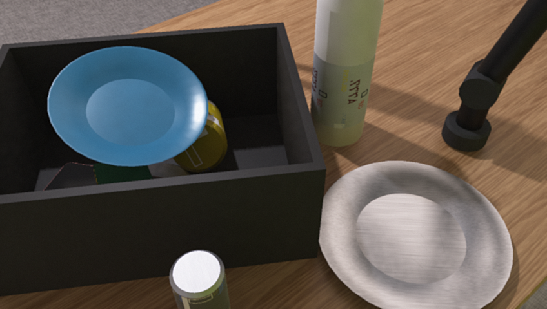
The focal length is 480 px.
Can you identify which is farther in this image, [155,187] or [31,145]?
[31,145]

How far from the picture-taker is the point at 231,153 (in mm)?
758

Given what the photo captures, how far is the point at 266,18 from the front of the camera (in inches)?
41.39

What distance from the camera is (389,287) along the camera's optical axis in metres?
0.585

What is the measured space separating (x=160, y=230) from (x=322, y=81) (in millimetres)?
316

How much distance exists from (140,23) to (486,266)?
252.6 centimetres

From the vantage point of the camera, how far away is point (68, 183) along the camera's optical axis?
65.8 cm

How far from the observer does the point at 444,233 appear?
0.647m

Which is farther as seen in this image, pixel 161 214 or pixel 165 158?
pixel 165 158

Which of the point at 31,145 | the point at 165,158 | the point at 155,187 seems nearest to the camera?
the point at 155,187

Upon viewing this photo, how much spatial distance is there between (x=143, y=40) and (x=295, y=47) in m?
0.365

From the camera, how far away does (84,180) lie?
2.170 feet

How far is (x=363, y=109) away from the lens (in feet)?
2.421

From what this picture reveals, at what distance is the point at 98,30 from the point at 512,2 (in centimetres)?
222.7

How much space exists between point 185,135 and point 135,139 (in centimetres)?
6.2

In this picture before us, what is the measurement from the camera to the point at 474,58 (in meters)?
0.941

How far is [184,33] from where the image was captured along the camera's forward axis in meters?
0.694

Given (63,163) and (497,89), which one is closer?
(497,89)

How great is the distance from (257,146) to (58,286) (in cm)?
34.4

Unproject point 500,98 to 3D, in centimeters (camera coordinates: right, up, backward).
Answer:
(40.1, 9.9, -85.2)

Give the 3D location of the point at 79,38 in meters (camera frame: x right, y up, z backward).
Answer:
(-0.277, 0.165, -0.687)

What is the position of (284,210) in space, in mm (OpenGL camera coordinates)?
(12, -63, -546)

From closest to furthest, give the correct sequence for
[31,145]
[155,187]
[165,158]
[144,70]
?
[155,187]
[165,158]
[144,70]
[31,145]
